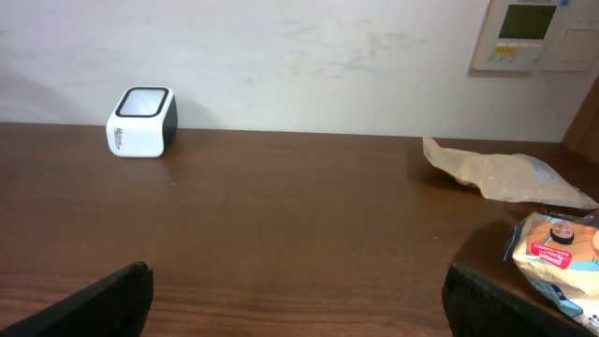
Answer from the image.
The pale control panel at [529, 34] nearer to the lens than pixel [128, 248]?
No.
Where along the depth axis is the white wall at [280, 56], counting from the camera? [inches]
Around 22.1in.
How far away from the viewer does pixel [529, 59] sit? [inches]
Around 21.5in.
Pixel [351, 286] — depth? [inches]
Around 11.7in.
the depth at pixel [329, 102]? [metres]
Around 0.603m.
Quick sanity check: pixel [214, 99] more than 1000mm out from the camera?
No.
